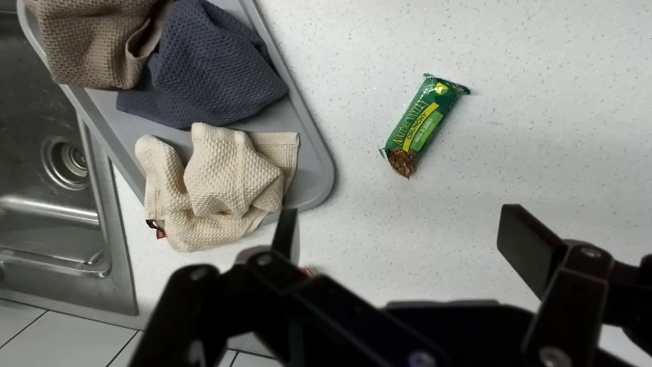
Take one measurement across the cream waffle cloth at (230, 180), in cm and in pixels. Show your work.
Physical size ≈ 22.1 cm
Edge pixels: (145, 194), (294, 171)
Size in the image = √((294 - 145)² + (194 - 171)²) = 151 px
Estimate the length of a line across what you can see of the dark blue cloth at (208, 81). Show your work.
Physical size ≈ 15.3 cm
Edge pixels: (180, 128), (244, 25)
Size in the image = √((244 - 180)² + (128 - 25)²) = 121 px
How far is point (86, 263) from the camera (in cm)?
68.0
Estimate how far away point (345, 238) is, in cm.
54.3
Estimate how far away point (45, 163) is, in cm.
77.2
